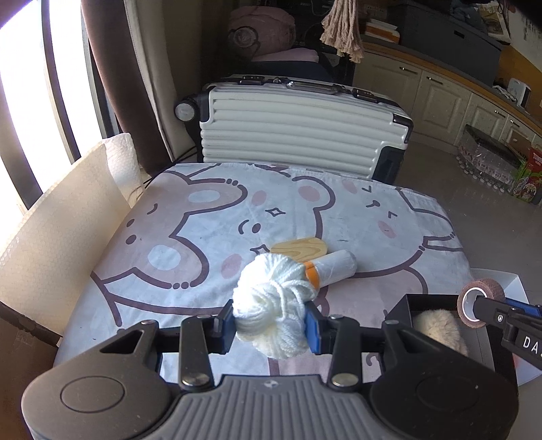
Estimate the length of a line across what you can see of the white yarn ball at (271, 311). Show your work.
Actual size ≈ 6.0 cm
Opposite edges: (264, 354), (281, 254)
Size in the image = √((281 - 264)² + (354 - 254)²) = 101 px
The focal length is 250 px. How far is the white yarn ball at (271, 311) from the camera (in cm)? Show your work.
Distance = focal length × actual size / size in the image = 250 × 6.0 / 101 = 14.9 cm
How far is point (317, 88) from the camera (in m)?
0.470
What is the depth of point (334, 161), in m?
0.555
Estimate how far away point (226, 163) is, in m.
0.578
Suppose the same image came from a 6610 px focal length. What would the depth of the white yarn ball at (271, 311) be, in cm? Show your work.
Distance = focal length × actual size / size in the image = 6610 × 6.0 / 101 = 392.7 cm
